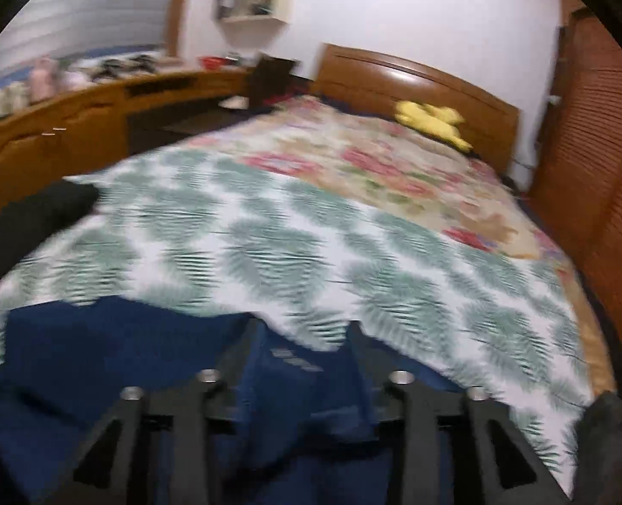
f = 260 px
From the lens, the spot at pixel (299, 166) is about 706mm away.
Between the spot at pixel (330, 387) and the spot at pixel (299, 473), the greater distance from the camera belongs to the spot at pixel (330, 387).
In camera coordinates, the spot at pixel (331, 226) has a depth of 488mm.
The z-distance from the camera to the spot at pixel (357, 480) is 150mm.
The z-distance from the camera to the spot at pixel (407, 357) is 282mm.
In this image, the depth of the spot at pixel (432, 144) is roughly 1250mm.
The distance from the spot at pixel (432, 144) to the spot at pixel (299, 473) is 1503mm.
